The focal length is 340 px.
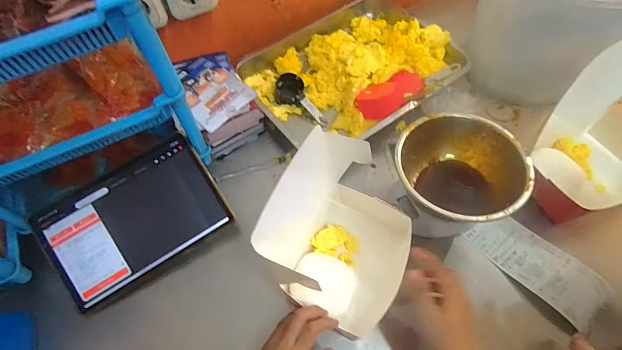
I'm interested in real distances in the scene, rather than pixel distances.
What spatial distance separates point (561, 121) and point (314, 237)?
0.433 meters

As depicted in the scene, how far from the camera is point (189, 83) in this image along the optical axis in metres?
0.571

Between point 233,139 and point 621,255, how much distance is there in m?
0.621

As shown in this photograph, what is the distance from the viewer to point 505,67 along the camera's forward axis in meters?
0.659

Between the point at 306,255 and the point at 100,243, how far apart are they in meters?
0.299

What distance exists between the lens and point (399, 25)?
2.347ft

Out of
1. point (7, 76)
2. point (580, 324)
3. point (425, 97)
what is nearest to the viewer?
point (7, 76)

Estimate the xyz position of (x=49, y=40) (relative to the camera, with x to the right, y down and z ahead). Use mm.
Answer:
(-249, -128, 316)

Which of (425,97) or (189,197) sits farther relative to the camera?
(425,97)

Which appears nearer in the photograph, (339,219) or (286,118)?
(339,219)

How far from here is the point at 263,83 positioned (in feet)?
2.181

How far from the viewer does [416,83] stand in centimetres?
62.5

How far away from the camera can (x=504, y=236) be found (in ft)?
1.700

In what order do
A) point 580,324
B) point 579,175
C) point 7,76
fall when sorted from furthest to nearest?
1. point 579,175
2. point 580,324
3. point 7,76

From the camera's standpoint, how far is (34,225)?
0.479 meters

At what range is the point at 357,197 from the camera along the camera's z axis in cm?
55.1

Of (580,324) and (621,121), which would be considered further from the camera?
(621,121)

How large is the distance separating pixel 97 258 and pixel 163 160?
169mm

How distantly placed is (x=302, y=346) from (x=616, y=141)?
61.1cm

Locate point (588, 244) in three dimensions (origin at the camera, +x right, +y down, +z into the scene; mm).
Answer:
(415, 104, 530)

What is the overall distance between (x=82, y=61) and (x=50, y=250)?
0.273 m

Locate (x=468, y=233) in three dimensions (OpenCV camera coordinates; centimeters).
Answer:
(23.6, 8.8, 52.3)

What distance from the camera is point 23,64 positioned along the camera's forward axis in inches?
12.88
